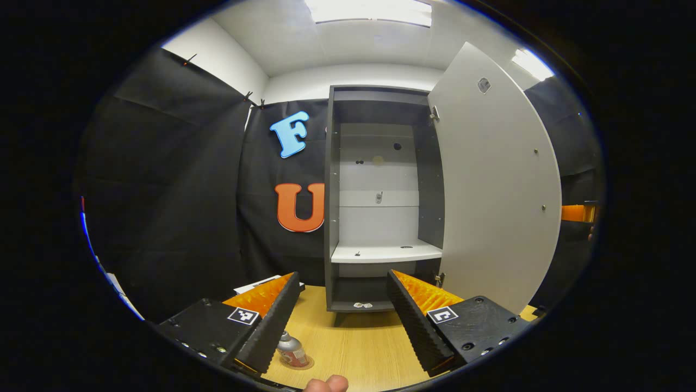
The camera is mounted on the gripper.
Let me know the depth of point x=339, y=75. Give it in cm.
134 cm
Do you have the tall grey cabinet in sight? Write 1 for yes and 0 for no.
1
